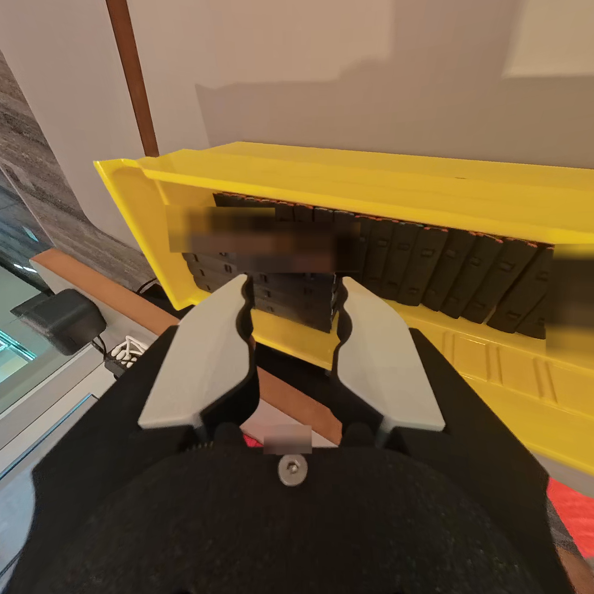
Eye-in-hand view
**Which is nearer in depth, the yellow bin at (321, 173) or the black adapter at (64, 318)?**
The closer one is the yellow bin.

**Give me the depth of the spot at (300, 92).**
Looks like 15.4 cm.

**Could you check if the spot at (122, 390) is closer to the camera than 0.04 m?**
no

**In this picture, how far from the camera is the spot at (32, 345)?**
327.9 cm.

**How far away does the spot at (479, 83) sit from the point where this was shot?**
Approximately 12.0 cm.

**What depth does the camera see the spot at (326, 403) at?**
The spot at (326, 403) sits about 30.4 cm away.

